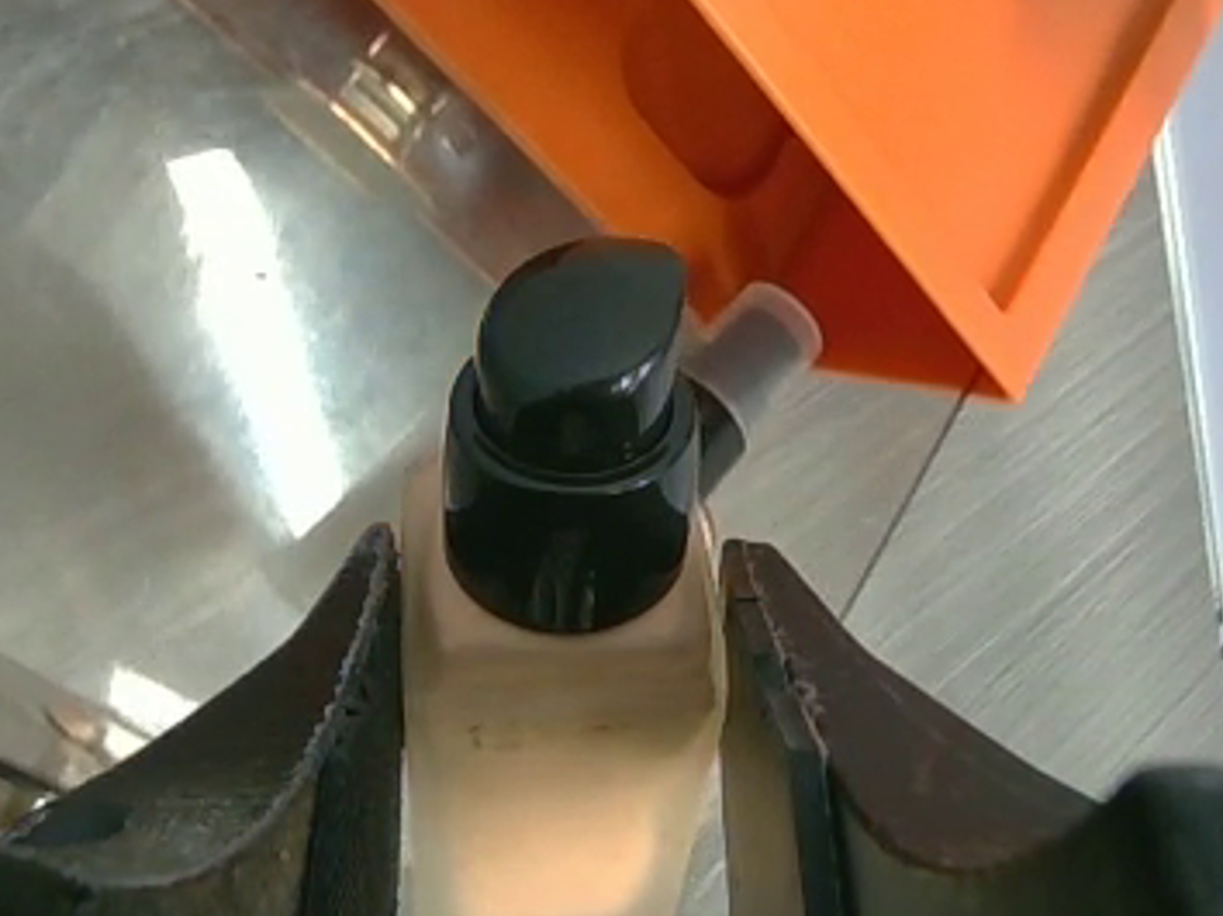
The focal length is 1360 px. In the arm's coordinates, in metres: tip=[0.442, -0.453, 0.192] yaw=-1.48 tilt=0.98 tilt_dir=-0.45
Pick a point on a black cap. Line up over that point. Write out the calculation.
Black cap: pixel (568, 451)
Spot straight below the gripper: (100, 427)
Gap right in the picture ≈ -0.021 m, ignoring height (the point only appears right of the landing spot because of the viewpoint)
Gap up in the picture ≈ 0.016 m
Picture right, in the arm's axes = (cos(yaw), sin(yaw)) = (cos(-1.48), sin(-1.48)) = (0.091, -0.996)
Picture up, in the arm's axes = (-sin(yaw), cos(yaw)) = (0.996, 0.091)
Move = gap right × picture right + gap up × picture up = -0.021 × (0.091, -0.996) + 0.016 × (0.996, 0.091) = (0.014, 0.022) m
New position = tip + move = (0.442, -0.453) + (0.014, 0.022) = (0.456, -0.431) m
Length of the move = √(0.014² + 0.022²) = 0.026 m
Already lined up (within 0.02 m)? 0.026 ≥ 0.02, so no
